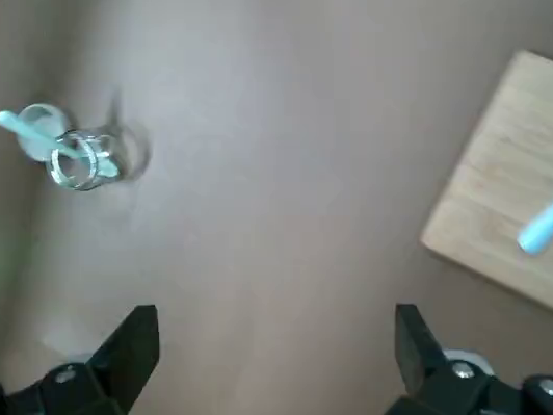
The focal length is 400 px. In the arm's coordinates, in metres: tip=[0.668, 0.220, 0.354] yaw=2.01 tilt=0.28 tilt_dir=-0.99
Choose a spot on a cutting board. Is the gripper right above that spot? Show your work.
Cutting board: pixel (551, 112)
Spot straight below the gripper: (375, 168)
Offset right in the image ≈ 0.186 m
Offset up in the image ≈ 0.069 m
Image right, in the arm's axes = (cos(yaw), sin(yaw)) = (cos(2.01), sin(2.01)) = (-0.425, 0.905)
Image up, in the arm's axes = (-sin(yaw), cos(yaw)) = (-0.905, -0.425)
Move = offset right * image right + offset up * image up = 0.186 * (-0.425, 0.905) + 0.069 * (-0.905, -0.425) = (-0.141, 0.139) m
Goal = tip + move = (0.668, 0.220) + (-0.141, 0.139) = (0.527, 0.359) m
Distance to move = sqrt((-0.141)^2 + 0.139^2) = 0.198 m
Lined up (within 0.02 m)? 0.198 >= 0.02, so no
